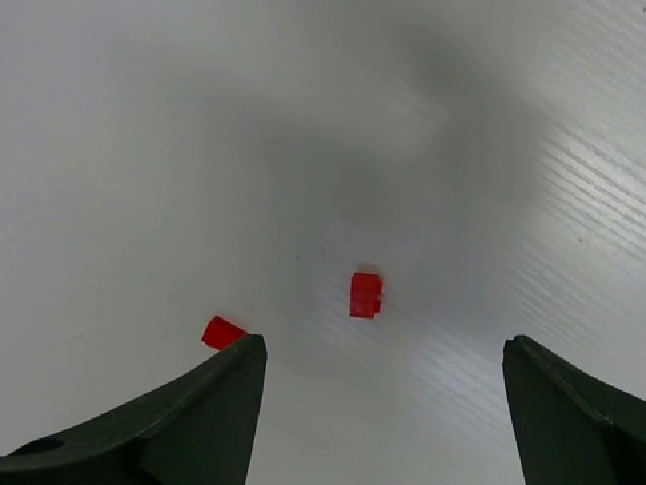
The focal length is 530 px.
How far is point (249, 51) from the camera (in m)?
0.182
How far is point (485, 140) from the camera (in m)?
0.182
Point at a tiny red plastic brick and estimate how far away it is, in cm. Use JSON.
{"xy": [365, 293], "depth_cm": 20.1}
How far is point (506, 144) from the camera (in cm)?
18.1
